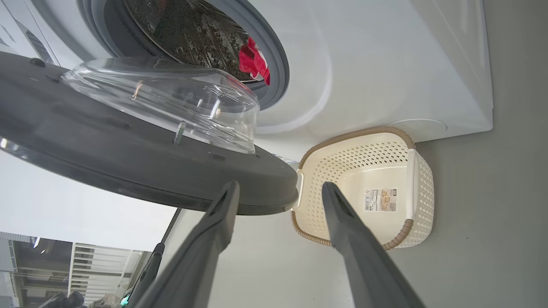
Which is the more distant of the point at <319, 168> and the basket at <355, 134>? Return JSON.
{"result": "point at <319, 168>"}
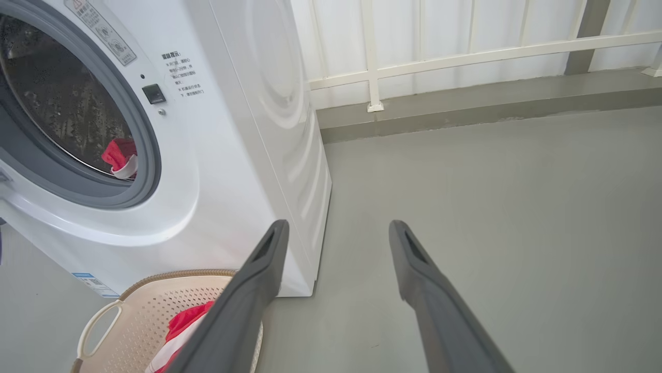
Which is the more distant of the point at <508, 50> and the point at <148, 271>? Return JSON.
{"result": "point at <508, 50>"}
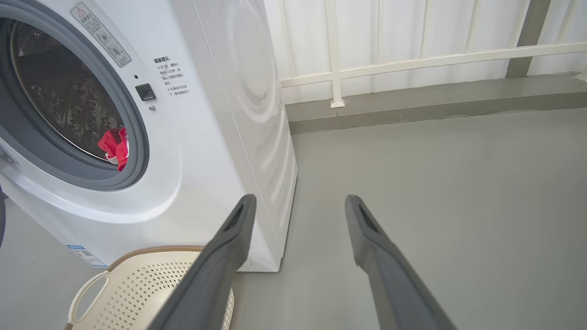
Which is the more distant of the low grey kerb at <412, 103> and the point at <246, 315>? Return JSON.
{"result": "low grey kerb at <412, 103>"}
